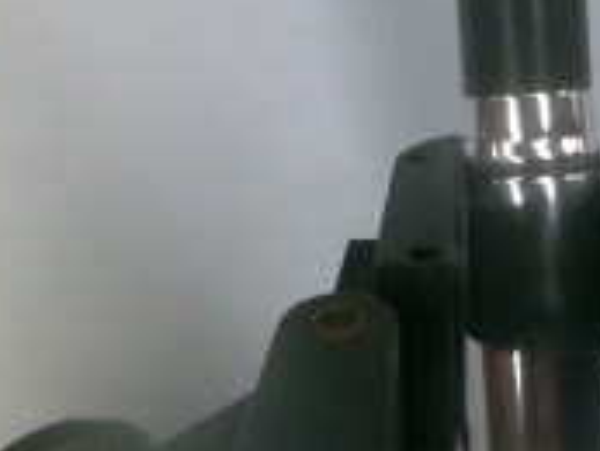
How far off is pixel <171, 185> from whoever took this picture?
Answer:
6.4 inches
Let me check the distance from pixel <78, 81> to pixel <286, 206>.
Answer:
2.0 inches
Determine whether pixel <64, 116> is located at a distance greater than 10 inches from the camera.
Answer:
no
